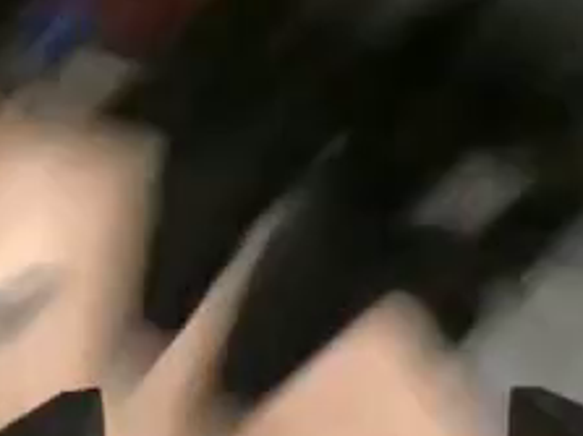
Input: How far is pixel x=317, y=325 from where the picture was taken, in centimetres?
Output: Measured from the camera, pixel x=317, y=325 is 22.9 centimetres away.
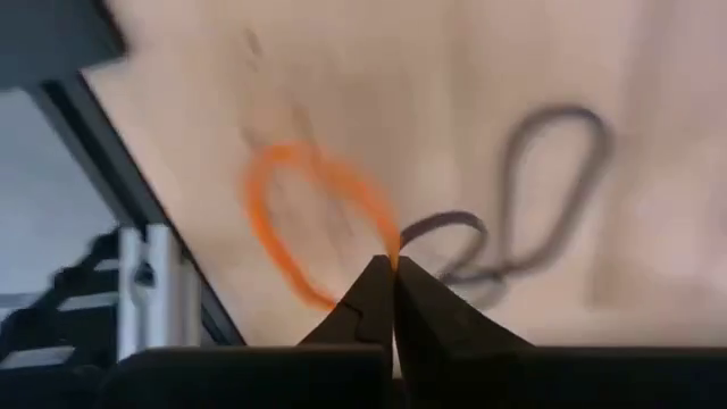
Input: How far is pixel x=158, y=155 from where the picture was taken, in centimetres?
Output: Measured from the camera, pixel x=158, y=155 is 12.1 centimetres away.
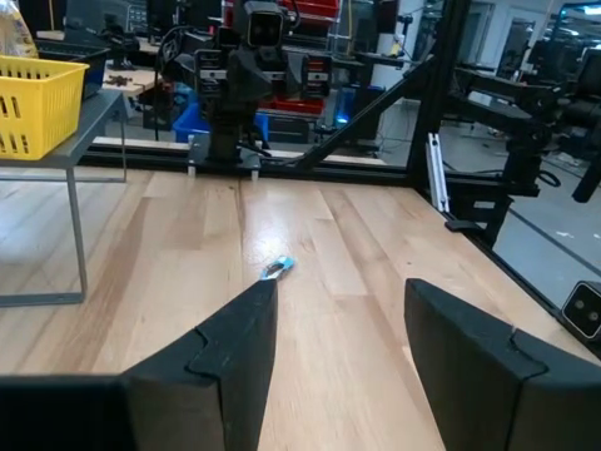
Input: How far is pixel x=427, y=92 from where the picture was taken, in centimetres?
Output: Measured from the camera, pixel x=427, y=92 is 70.5 centimetres away.
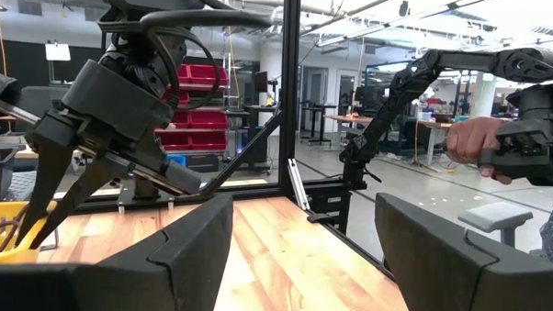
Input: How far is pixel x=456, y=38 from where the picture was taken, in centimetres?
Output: Measured from the camera, pixel x=456, y=38 is 493.8 centimetres away.
